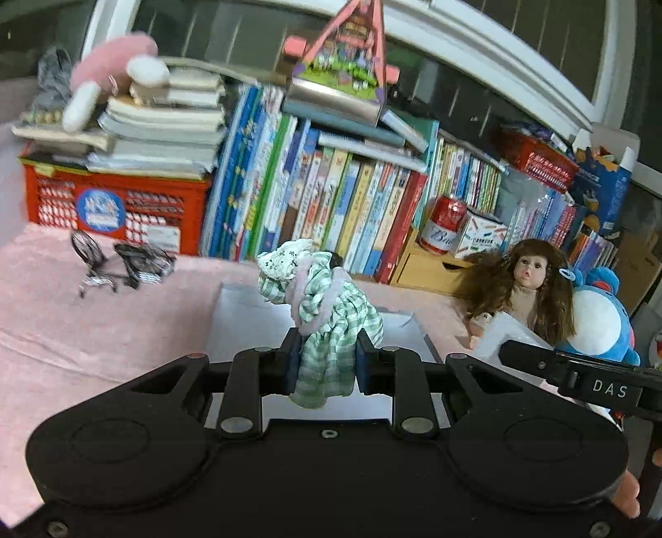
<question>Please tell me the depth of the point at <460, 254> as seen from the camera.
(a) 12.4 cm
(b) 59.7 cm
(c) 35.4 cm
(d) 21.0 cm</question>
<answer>b</answer>
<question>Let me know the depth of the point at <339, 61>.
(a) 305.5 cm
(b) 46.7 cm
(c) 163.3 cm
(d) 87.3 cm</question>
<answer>b</answer>
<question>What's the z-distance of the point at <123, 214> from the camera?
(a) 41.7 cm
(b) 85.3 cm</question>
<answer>a</answer>
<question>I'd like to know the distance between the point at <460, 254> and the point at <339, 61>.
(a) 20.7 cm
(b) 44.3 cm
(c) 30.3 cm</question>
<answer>b</answer>
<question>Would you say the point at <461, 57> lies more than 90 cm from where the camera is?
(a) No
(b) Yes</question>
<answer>a</answer>
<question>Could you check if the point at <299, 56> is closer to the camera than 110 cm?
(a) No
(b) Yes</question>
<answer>b</answer>
